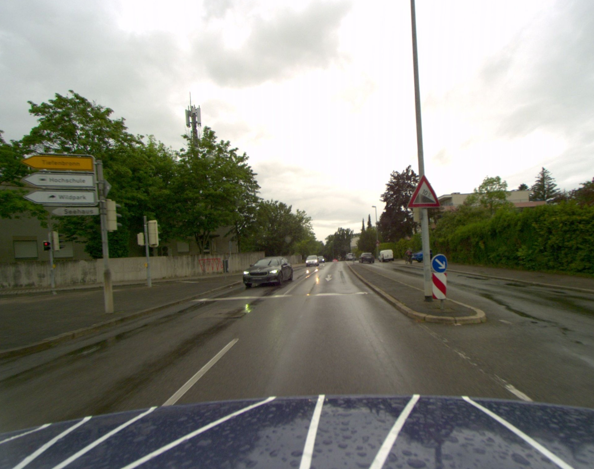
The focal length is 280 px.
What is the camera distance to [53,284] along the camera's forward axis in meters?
18.0

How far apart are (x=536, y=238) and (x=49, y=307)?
21108 mm

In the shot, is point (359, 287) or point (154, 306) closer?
point (154, 306)

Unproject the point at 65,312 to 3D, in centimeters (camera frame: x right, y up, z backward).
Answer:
(-711, -245, -928)

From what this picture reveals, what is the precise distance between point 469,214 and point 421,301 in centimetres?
2021

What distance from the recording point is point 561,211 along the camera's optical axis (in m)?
12.0

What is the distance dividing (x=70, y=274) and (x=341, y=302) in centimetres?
1962

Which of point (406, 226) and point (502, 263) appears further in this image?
point (406, 226)

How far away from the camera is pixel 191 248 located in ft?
112

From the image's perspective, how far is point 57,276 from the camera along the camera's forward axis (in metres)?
19.5

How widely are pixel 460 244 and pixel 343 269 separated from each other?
1032 centimetres

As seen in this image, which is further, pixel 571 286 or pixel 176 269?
pixel 176 269

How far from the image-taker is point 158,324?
7.67 meters

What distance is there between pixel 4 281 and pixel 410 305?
22.8m

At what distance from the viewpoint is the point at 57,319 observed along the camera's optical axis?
317 inches

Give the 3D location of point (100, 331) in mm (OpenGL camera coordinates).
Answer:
(-4426, -2239, -6696)

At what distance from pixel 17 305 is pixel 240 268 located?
19796 millimetres

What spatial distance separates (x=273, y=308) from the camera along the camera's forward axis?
8.71 meters

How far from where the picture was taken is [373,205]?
52974 mm

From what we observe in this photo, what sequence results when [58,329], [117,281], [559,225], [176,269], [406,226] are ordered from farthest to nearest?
[406,226]
[176,269]
[117,281]
[559,225]
[58,329]

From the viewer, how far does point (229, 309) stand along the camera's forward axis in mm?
8971

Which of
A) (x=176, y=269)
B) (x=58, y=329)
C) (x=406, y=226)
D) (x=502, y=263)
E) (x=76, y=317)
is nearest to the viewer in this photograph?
(x=58, y=329)

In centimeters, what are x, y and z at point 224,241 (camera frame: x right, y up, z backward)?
(-895, -96, -3658)
